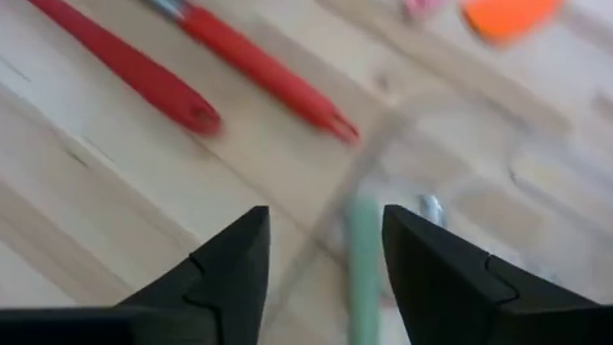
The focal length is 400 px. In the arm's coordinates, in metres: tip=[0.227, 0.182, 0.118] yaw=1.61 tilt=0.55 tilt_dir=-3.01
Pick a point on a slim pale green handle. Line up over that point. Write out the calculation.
Slim pale green handle: at (363, 212)
Where the gripper would land: (327, 229)
Error right in the picture ≈ 0.021 m
Error up in the picture ≈ 0.009 m
Picture right, in the arm's axes = (cos(yaw), sin(yaw)) = (cos(1.61), sin(1.61)) = (-0.039, 0.999)
Picture up, in the arm's axes = (-sin(yaw), cos(yaw)) = (-0.999, -0.039)
Move = error right × picture right + error up × picture up = 0.021 × (-0.039, 0.999) + 0.009 × (-0.999, -0.039) = (-0.010, 0.021) m
Target = tip + move = (0.227, 0.182) + (-0.010, 0.021) = (0.217, 0.203) m
Length of the move = √((-0.010)² + 0.021²) = 0.023 m
Lined up to begin with (within 0.02 m)? 0.023 ≥ 0.02, so no
